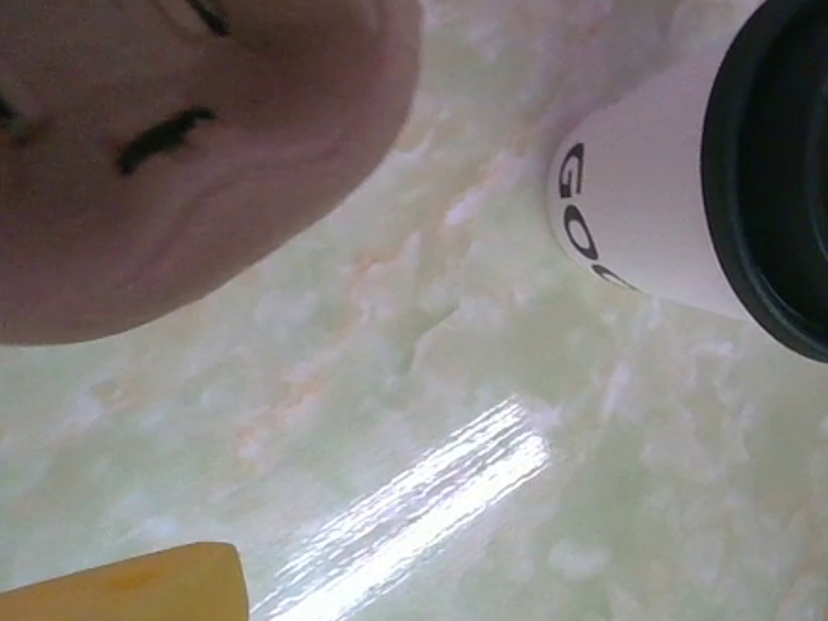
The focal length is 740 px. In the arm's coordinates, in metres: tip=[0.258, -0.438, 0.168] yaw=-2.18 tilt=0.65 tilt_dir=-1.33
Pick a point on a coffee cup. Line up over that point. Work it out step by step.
Coffee cup: pixel (810, 174)
Going straight down, the gripper lands at: (321, 381)
Gap right in the picture ≈ 0.072 m
Gap up in the picture ≈ 0.055 m
Picture right, in the arm's axes = (cos(yaw), sin(yaw)) = (cos(-2.18), sin(-2.18)) = (-0.572, -0.820)
Picture up, in the arm's axes = (-sin(yaw), cos(yaw)) = (0.820, -0.572)
Move = gap right × picture right + gap up × picture up = 0.072 × (-0.572, -0.820) + 0.055 × (0.820, -0.572) = (0.004, -0.090) m
Goal = tip + move = (0.258, -0.438) + (0.004, -0.090) = (0.262, -0.528) m
Length of the move = √(0.004² + (-0.090)²) = 0.090 m
Lined up before moving (within 0.02 m)? 0.090 ≥ 0.02, so no
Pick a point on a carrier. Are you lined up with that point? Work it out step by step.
Carrier: pixel (151, 79)
Going straight down, the gripper lands at: (321, 381)
Gap right in the picture ≈ -0.046 m
Gap up in the picture ≈ 0.075 m
Picture right, in the arm's axes = (cos(yaw), sin(yaw)) = (cos(-2.18), sin(-2.18)) = (-0.572, -0.820)
Picture up, in the arm's axes = (-sin(yaw), cos(yaw)) = (0.820, -0.572)
Move = gap right × picture right + gap up × picture up = -0.046 × (-0.572, -0.820) + 0.075 × (0.820, -0.572) = (0.088, -0.005) m
Goal = tip + move = (0.258, -0.438) + (0.088, -0.005) = (0.346, -0.443) m
Length of the move = √(0.088² + (-0.005)²) = 0.088 m
Lined up (within 0.02 m)? 0.088 ≥ 0.02, so no
